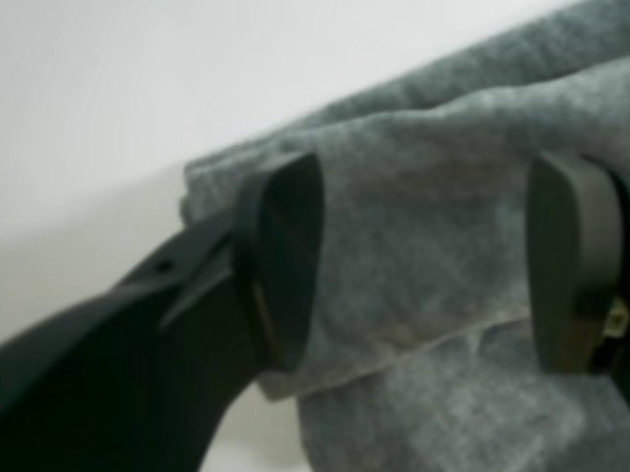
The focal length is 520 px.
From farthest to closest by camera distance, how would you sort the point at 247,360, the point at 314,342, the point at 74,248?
the point at 74,248 > the point at 314,342 > the point at 247,360

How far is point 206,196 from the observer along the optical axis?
0.144 meters

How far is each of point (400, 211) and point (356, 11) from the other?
0.054m

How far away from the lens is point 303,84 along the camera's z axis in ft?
0.482

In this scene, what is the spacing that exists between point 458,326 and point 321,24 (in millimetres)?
88

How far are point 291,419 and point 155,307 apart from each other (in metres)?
0.129

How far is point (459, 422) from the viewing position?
0.482ft

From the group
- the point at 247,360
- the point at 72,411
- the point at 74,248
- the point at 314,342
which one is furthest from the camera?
the point at 74,248

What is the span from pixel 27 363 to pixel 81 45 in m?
0.129

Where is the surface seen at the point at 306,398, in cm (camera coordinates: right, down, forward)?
(-0.1, 4.7, 15.4)

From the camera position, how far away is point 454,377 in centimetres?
15.1

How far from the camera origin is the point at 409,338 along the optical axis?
0.449ft

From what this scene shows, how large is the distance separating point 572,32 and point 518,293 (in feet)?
0.215

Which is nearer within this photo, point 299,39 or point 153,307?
point 153,307

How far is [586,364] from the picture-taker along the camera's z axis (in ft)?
0.269

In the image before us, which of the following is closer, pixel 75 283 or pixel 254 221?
pixel 254 221

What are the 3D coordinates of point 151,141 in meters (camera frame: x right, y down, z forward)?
(-0.048, -0.029, 0.171)

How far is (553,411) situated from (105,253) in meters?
0.156

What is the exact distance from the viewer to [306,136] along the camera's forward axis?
0.138 metres

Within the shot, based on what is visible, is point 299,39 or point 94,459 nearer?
point 94,459

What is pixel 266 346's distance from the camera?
95 millimetres

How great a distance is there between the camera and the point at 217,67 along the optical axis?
0.155 meters

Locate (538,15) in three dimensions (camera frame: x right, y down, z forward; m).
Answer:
(0.054, -0.055, 0.117)
